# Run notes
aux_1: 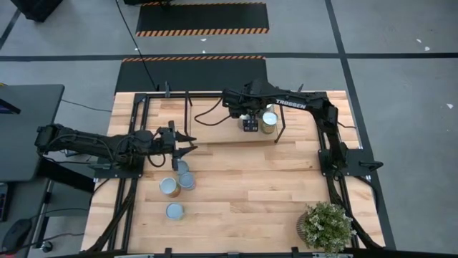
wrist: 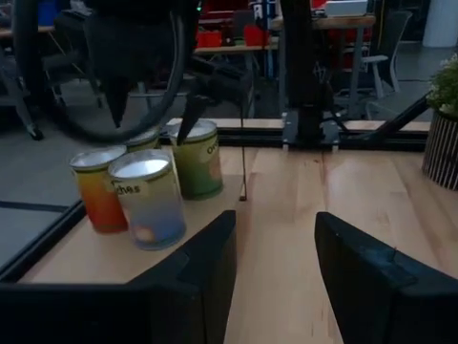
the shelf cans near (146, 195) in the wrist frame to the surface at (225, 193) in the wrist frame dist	13.5 centimeters
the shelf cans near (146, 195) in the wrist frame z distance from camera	35.3 centimeters
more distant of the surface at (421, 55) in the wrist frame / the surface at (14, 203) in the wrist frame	the surface at (421, 55) in the wrist frame
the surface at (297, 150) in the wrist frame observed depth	66.4 centimeters
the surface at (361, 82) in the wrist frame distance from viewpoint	301.7 centimeters
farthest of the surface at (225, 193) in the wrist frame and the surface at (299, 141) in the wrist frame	the surface at (299, 141) in the wrist frame
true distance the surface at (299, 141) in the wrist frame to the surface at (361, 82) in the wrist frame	277.1 centimeters
